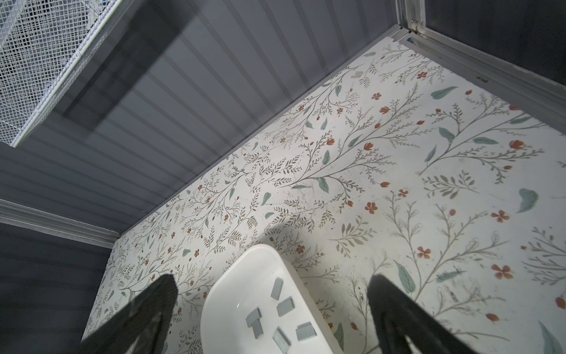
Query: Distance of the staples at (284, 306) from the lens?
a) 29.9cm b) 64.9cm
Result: a
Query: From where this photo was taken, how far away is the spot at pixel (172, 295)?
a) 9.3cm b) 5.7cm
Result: a
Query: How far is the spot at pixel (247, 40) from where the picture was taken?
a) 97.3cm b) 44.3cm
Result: b
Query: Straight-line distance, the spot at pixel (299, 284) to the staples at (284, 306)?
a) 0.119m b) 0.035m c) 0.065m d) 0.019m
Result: c
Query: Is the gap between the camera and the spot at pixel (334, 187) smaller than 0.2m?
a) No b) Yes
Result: a
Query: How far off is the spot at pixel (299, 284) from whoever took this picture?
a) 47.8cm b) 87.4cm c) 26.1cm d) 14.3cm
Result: c
